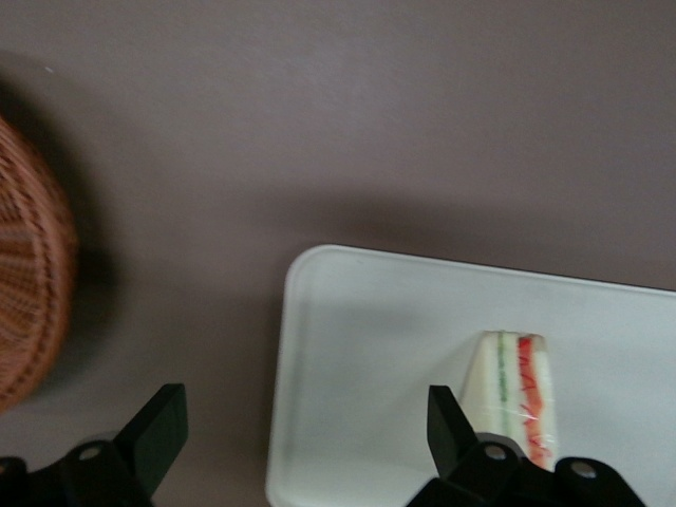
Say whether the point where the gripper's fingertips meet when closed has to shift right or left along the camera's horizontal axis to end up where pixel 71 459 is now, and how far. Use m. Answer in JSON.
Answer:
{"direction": "left", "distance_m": 0.055}

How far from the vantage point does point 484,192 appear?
0.984ft

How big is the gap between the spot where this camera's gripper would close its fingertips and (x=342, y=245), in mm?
162

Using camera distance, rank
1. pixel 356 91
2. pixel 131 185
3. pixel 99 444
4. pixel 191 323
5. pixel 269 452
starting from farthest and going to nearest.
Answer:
pixel 269 452 > pixel 191 323 > pixel 131 185 > pixel 356 91 > pixel 99 444

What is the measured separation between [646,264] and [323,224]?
0.814 ft

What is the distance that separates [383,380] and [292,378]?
0.077m

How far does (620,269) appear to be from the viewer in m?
0.312

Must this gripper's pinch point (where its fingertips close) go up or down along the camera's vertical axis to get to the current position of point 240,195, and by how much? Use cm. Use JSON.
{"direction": "up", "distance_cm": 10.0}

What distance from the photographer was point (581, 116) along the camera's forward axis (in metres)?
0.283

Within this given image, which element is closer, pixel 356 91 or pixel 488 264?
pixel 356 91

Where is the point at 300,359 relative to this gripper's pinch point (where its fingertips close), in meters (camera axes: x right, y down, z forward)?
(-0.021, 0.031, 0.177)

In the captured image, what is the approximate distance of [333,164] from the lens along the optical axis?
0.979 ft

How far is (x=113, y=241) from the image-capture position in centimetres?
31.9

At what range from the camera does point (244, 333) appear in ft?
1.110

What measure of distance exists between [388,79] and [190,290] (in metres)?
0.219

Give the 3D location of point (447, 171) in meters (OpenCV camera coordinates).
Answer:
(0.077, -0.063, 0.297)

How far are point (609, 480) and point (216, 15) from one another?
31.6 centimetres

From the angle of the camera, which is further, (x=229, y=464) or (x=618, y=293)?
(x=229, y=464)

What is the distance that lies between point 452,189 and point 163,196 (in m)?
0.216

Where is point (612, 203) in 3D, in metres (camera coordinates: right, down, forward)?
(0.199, -0.041, 0.299)

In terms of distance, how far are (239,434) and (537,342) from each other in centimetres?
26.7

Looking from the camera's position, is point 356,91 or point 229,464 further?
point 229,464

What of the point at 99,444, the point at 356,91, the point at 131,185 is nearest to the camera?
the point at 99,444

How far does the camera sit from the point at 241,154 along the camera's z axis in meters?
0.299

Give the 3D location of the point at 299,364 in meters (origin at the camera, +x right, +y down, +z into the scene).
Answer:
(-0.035, 0.088, 0.342)

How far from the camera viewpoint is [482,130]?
288mm

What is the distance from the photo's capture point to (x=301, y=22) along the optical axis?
0.274 meters
